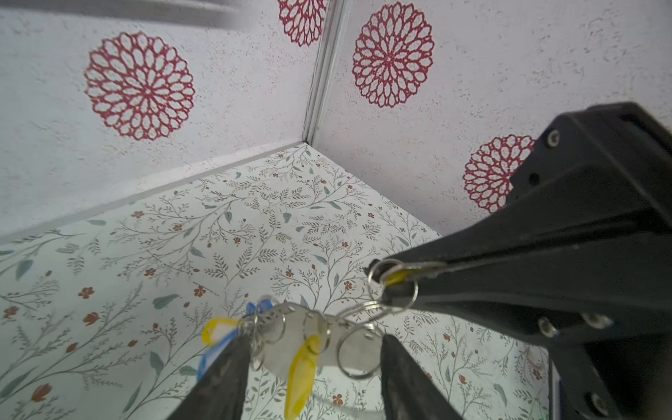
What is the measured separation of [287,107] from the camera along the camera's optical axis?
0.699m

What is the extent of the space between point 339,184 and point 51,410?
1.937 ft

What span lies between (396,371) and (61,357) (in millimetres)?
388

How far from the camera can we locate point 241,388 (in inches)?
3.28

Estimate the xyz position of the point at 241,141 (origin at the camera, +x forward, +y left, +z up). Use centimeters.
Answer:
(62.7, 25.5, 17.0)

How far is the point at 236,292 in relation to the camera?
36.7cm

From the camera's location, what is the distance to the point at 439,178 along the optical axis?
25.65 inches

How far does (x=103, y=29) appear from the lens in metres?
0.316

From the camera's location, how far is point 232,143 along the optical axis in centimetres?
60.7

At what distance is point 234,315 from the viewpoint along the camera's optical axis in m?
0.343

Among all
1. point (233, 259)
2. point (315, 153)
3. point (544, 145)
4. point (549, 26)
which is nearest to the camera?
point (544, 145)

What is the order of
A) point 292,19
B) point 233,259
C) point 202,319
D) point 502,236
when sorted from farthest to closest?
point 292,19 → point 233,259 → point 202,319 → point 502,236

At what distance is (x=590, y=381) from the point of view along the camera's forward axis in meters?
0.104

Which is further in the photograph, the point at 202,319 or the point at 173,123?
the point at 173,123

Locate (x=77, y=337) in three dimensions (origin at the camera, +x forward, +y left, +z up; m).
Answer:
(0.265, 0.312, -0.145)

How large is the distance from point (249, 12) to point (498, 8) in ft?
1.549

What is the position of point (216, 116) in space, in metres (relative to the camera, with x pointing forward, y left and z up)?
(0.533, 0.276, 0.200)

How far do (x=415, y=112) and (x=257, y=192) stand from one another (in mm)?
429

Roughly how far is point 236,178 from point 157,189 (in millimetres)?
158

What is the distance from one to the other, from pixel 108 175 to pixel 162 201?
0.100 meters

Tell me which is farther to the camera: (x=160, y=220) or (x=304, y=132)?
(x=304, y=132)

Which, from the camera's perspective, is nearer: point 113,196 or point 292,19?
point 113,196

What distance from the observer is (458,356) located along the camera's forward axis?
1.346ft
